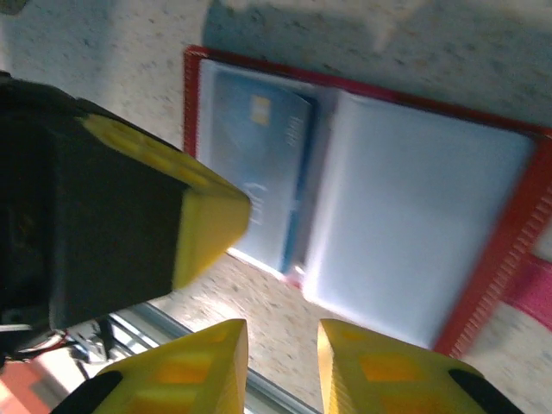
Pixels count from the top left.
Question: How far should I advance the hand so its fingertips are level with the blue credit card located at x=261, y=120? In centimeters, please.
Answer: 7.9 cm.

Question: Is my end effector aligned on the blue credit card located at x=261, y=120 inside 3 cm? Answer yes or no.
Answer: No.

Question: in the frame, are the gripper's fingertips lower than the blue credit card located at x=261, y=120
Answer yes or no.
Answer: Yes.

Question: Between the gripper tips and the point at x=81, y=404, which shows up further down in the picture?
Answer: The point at x=81, y=404.

